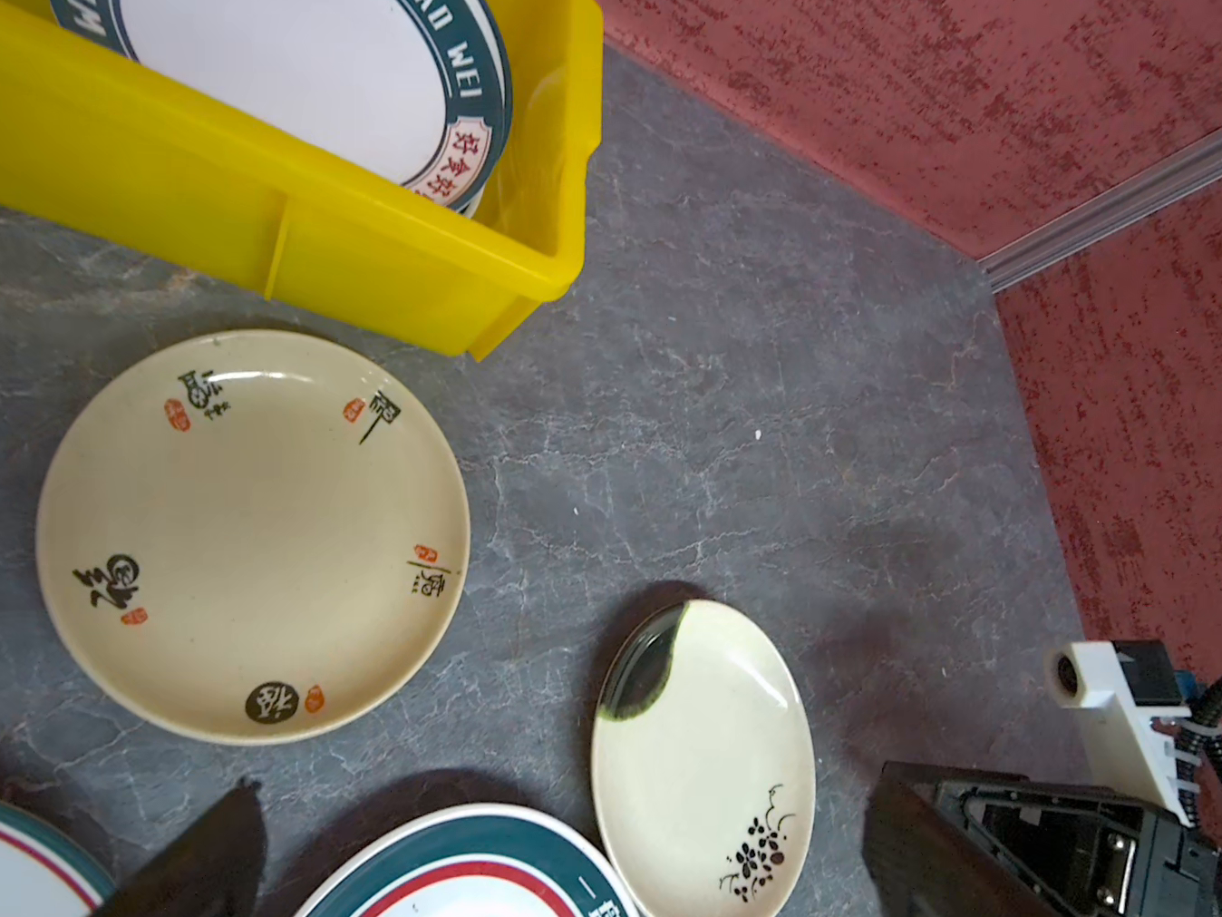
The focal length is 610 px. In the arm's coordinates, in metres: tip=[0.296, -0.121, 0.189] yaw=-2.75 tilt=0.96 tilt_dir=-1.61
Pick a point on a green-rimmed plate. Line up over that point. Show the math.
Green-rimmed plate: pixel (478, 914)
Spot straight below the gripper: (320, 764)
Error right in the image: about 0.066 m
Error up in the image: about -0.054 m
Image right, in the arm's axes = (cos(yaw), sin(yaw)) = (cos(-2.75), sin(-2.75)) = (-0.924, -0.382)
Image up, in the arm's axes = (-sin(yaw), cos(yaw)) = (0.382, -0.924)
Move = error right * image right + error up * image up = 0.066 * (-0.924, -0.382) + (-0.054) * (0.382, -0.924) = (-0.082, 0.025) m
Goal = tip + move = (0.296, -0.121) + (-0.082, 0.025) = (0.214, -0.096) m
Distance to move = sqrt((-0.082)^2 + 0.025^2) = 0.086 m
Lined up already (within 0.02 m)? 0.086 >= 0.02, so no
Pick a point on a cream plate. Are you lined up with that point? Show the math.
Cream plate: pixel (255, 521)
Spot straight below the gripper: (320, 764)
Error right in the image: about -0.038 m
Error up in the image: about 0.085 m
Image right, in the arm's axes = (cos(yaw), sin(yaw)) = (cos(-2.75), sin(-2.75)) = (-0.924, -0.382)
Image up, in the arm's axes = (-sin(yaw), cos(yaw)) = (0.382, -0.924)
Move = error right * image right + error up * image up = -0.038 * (-0.924, -0.382) + 0.085 * (0.382, -0.924) = (0.068, -0.064) m
Goal = tip + move = (0.296, -0.121) + (0.068, -0.064) = (0.364, -0.185) m
Distance to move = sqrt(0.068^2 + (-0.064)^2) = 0.093 m
Lined up (within 0.02 m)? 0.093 >= 0.02, so no
